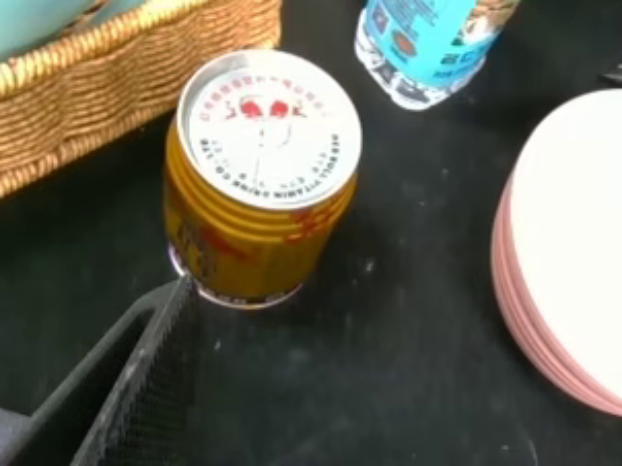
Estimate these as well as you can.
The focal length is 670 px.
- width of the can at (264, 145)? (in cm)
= 6.1
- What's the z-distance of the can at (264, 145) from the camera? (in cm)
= 20.7
